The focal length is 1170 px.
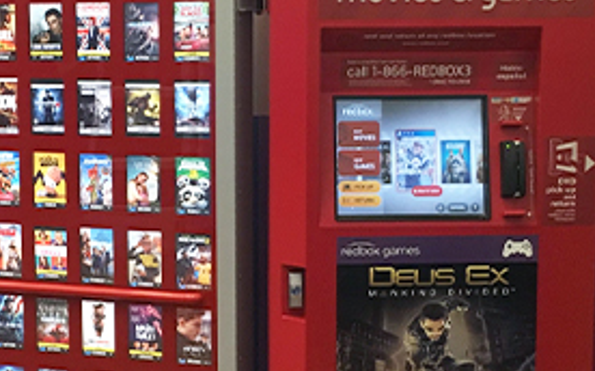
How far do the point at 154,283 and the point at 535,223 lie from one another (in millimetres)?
995

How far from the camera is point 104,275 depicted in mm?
3092

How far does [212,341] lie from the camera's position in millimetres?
3048

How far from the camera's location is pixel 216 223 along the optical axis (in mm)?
2989

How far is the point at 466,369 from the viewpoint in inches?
112

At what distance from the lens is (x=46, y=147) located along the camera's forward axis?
3072 mm

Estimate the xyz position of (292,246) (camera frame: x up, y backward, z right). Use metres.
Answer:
(-0.15, -2.83, -0.01)

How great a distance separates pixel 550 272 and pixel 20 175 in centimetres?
140

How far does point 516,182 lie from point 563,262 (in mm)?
230

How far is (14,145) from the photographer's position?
10.2 ft

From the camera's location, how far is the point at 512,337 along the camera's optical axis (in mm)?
2851

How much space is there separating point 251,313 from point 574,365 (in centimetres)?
86

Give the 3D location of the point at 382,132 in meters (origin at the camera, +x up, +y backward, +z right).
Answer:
(0.13, -2.80, 0.20)

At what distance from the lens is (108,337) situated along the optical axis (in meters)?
3.12

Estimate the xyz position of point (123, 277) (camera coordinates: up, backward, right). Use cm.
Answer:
(-24, -308, -46)

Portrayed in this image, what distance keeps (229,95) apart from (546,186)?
807 millimetres

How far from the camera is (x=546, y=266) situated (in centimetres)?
282

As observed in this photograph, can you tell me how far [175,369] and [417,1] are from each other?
1.15m
